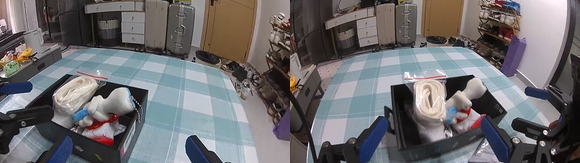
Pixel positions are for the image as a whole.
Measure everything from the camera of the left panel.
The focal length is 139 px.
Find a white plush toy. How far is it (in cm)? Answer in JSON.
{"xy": [113, 102], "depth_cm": 18.7}
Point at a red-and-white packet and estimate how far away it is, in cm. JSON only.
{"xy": [99, 133], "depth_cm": 18.5}
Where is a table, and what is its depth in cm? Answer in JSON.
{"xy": [185, 95], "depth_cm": 33.7}
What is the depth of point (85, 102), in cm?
21.8
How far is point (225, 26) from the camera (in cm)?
159.3
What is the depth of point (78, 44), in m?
2.197
